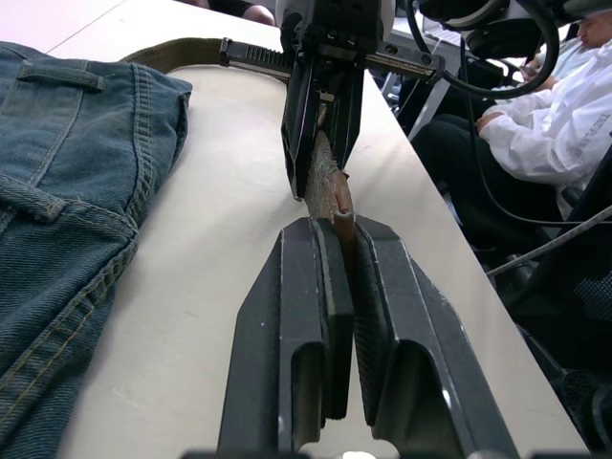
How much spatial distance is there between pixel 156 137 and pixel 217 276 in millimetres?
118

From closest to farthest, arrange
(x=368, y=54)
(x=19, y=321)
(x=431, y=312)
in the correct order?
1. (x=431, y=312)
2. (x=19, y=321)
3. (x=368, y=54)

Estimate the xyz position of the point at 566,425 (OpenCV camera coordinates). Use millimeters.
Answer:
(145, 109, 203)

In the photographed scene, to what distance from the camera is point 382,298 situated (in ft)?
0.211

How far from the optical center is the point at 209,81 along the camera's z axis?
398mm

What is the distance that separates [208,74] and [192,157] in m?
0.164

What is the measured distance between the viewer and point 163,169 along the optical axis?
252mm

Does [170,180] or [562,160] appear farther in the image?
[562,160]

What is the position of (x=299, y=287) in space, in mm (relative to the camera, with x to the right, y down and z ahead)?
(-1, 10, 66)

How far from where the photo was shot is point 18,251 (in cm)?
16.3

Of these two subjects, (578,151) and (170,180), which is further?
(578,151)

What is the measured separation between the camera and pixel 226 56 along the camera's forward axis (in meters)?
0.242

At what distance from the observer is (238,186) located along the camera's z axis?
283 mm

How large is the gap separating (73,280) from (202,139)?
18.5 centimetres

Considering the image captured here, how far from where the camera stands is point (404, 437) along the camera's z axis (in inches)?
2.51

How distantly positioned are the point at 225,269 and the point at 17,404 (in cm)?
11.3

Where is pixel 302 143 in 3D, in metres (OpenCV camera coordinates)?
(-0.001, -0.044, 0.196)

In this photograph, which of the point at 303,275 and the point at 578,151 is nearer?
the point at 303,275

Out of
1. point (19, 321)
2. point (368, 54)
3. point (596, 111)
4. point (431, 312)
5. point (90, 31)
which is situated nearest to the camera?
point (431, 312)

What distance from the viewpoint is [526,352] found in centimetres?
23.3

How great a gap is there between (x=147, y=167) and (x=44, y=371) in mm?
131

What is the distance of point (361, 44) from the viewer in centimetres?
20.4
